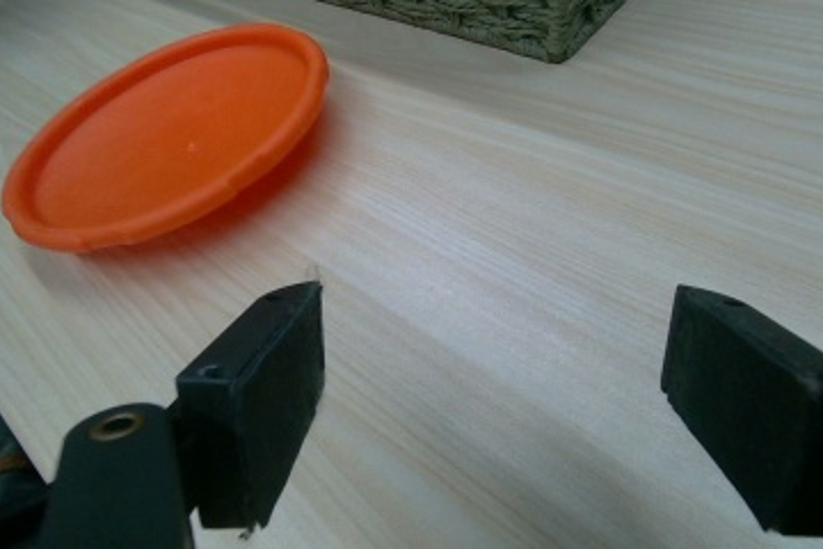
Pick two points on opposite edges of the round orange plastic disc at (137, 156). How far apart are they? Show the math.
True size ~ 14.5 cm
Edges: (13, 229), (319, 50)
Size in the image = sqrt((319 - 13)**2 + (229 - 50)**2) = 355 px
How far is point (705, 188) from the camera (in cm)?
17.4
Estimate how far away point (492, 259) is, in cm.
17.3
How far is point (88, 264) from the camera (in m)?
0.209
